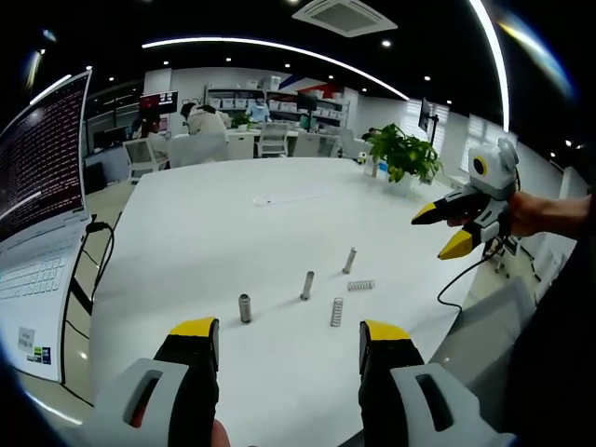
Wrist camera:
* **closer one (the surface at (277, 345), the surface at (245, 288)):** the surface at (277, 345)
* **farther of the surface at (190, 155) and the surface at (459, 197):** the surface at (190, 155)
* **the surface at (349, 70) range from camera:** 4213 mm
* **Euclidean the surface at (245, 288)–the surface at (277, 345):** 117 mm
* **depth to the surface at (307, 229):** 502 mm
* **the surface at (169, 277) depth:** 310 mm
